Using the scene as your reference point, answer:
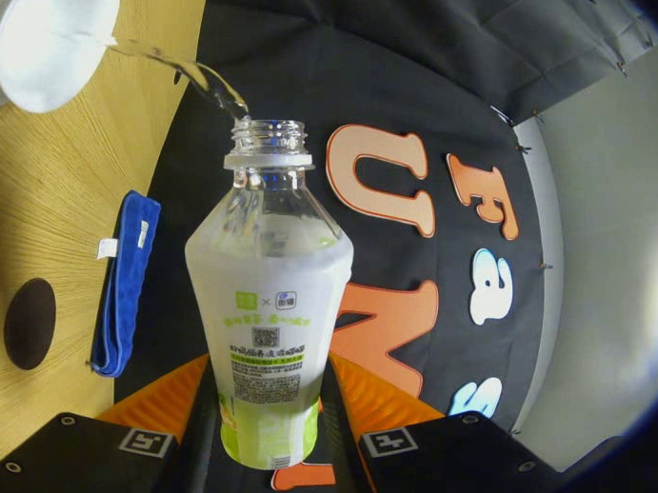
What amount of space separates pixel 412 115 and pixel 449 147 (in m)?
0.154

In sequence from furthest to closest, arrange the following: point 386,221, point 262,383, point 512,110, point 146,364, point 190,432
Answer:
point 512,110, point 386,221, point 146,364, point 262,383, point 190,432

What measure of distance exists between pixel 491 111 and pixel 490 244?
589 millimetres

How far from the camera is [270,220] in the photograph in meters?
0.088

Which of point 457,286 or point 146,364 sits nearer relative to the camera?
point 146,364

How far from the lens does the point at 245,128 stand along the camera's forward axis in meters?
0.087

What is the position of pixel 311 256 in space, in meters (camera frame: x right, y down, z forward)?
(-0.005, 0.003, 0.087)

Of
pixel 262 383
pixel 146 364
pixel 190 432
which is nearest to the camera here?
pixel 190 432

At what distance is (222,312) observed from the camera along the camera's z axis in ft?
0.291

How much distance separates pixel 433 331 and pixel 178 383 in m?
0.625

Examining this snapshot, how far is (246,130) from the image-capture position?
8.7 centimetres

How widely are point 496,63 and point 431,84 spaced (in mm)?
330

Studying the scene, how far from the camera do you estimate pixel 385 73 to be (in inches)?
26.01

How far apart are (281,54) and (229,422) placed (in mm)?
737

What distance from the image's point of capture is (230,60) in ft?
1.729

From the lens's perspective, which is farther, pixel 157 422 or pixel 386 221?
pixel 386 221

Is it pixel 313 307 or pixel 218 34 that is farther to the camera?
pixel 218 34

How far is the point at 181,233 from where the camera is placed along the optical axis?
48.5cm

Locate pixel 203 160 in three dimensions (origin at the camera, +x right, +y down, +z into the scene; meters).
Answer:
(-0.237, -0.187, 0.524)

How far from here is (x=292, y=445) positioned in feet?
0.404

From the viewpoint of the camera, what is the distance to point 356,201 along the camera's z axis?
60.7 cm

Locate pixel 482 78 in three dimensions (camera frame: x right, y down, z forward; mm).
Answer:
(582, -631, 816)

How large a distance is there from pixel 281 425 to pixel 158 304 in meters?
0.426
